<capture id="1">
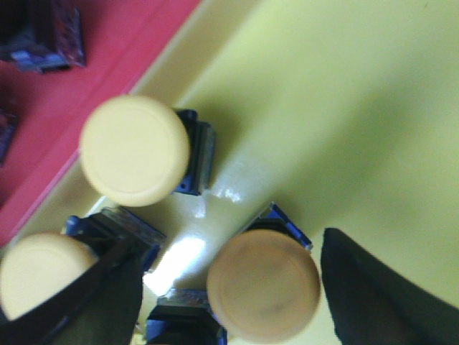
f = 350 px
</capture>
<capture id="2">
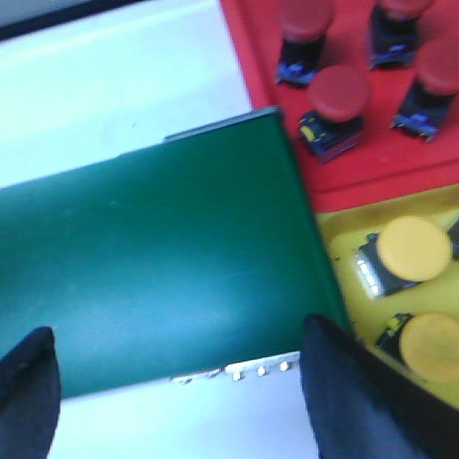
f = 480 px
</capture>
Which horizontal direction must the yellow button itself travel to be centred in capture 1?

right

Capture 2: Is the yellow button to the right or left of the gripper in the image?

right

